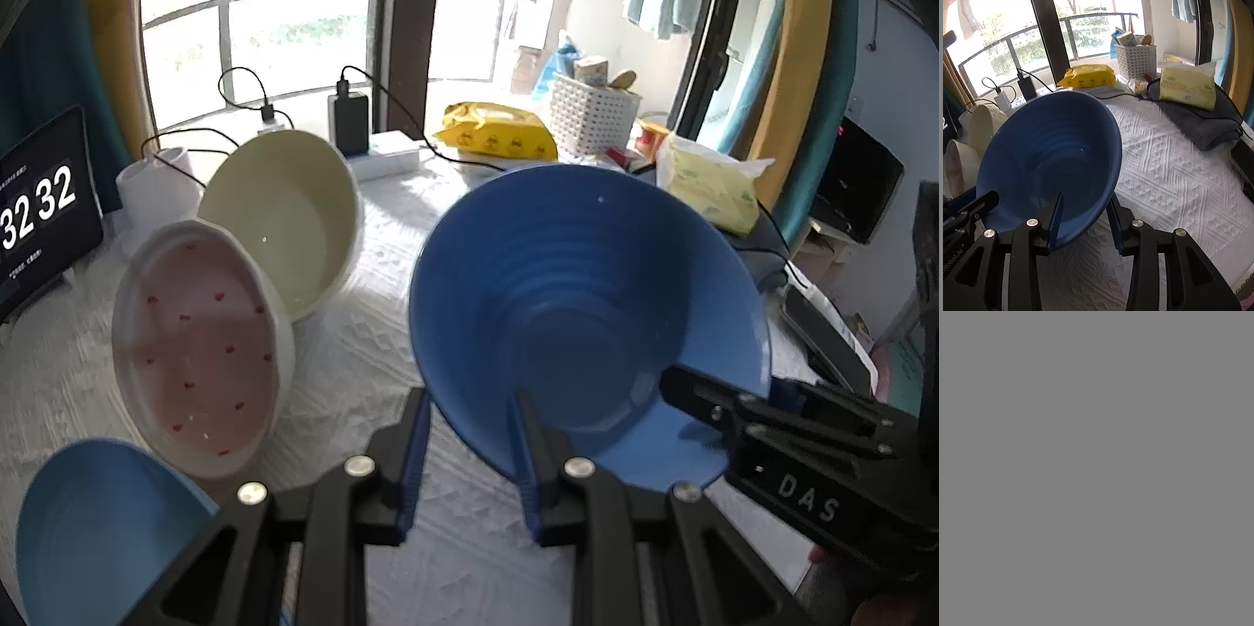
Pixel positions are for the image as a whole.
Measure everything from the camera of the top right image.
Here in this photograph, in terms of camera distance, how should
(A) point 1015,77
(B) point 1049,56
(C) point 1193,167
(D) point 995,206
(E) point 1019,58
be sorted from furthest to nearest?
(A) point 1015,77 > (E) point 1019,58 > (B) point 1049,56 > (C) point 1193,167 > (D) point 995,206

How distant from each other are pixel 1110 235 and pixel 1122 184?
0.227 ft

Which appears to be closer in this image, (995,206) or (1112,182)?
(1112,182)

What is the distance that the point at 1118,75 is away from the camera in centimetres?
43.3

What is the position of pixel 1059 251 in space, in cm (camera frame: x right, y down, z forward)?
(-4.3, 11.3, 14.1)

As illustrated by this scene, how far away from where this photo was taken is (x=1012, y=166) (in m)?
0.171

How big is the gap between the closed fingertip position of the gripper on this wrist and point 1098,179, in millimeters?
37

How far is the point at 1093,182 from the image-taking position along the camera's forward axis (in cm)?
16.5

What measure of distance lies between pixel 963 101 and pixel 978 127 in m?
0.261

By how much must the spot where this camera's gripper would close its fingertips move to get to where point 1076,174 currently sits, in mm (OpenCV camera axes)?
(-15, -14, 50)

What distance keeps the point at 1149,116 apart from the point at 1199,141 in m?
0.113

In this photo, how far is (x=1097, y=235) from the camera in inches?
6.01

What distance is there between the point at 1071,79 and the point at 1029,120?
8.71 inches

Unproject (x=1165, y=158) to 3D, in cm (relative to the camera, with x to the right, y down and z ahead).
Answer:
(10.1, 0.4, 20.9)

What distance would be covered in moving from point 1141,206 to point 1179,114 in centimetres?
18.6

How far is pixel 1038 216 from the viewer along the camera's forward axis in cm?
8.3

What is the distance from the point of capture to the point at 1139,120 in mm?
272

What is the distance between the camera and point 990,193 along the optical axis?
115 millimetres

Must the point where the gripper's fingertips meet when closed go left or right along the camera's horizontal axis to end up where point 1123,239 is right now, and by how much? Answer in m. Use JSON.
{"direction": "right", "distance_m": 0.026}

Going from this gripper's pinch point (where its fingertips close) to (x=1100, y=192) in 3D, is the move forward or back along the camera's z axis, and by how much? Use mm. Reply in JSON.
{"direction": "forward", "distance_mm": 23}

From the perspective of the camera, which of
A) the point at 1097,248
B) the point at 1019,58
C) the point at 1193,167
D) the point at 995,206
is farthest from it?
the point at 1019,58

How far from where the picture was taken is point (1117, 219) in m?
0.083

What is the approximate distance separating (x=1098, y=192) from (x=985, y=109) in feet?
0.792

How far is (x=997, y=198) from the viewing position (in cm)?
12.4

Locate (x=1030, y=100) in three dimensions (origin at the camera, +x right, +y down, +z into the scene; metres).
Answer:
(-0.188, -0.156, 0.358)

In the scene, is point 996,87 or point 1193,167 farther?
point 996,87
